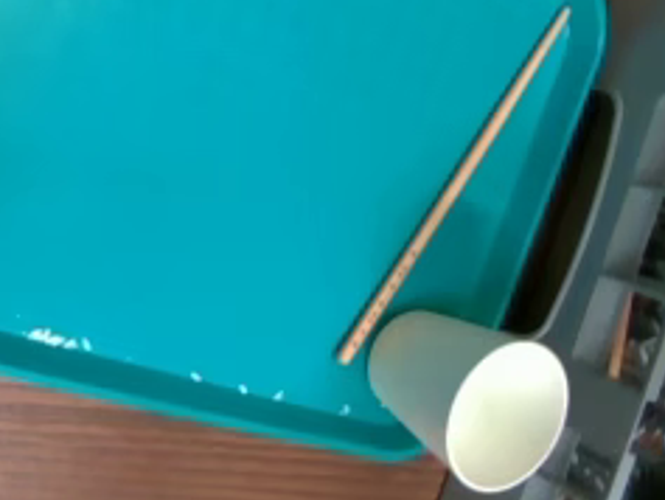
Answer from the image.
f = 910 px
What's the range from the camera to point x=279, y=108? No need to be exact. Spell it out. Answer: Forty-six centimetres
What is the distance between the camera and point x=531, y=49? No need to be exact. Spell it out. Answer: Fifty-four centimetres
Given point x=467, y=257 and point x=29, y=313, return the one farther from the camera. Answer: Point x=467, y=257
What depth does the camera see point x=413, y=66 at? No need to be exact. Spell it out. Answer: Fifty centimetres
